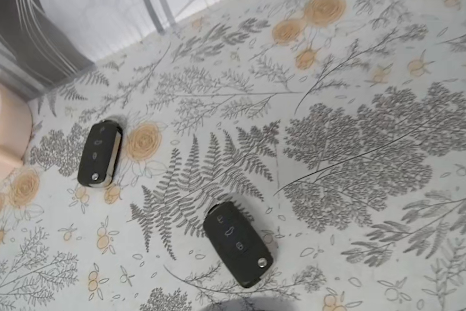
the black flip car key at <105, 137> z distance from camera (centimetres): 31.7
